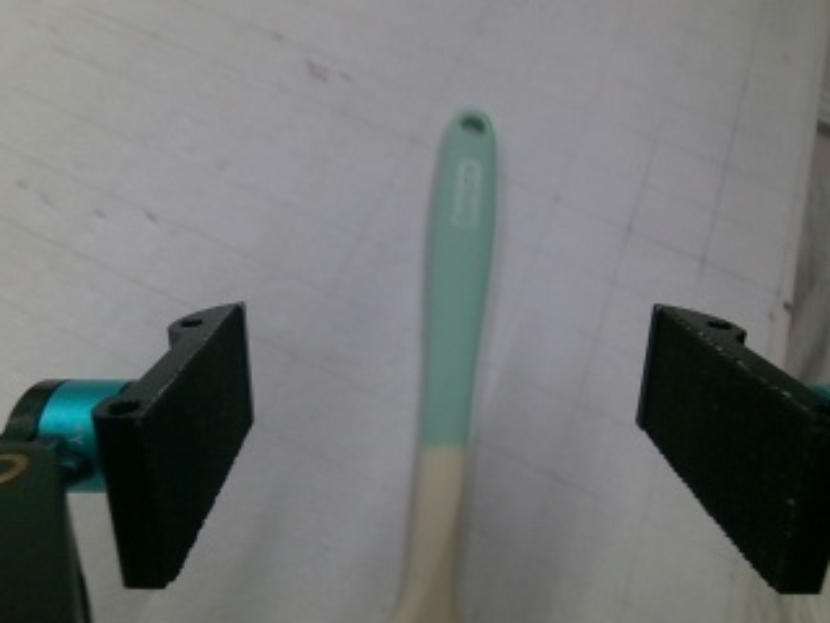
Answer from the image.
- gripper aperture needed for the green handle at (462, 201) (cm)?
- The green handle at (462, 201): about 1.6 cm.
- Along the viewing direction, how far away is the green handle at (462, 201) (cm)?
- I'd say 17.1 cm.
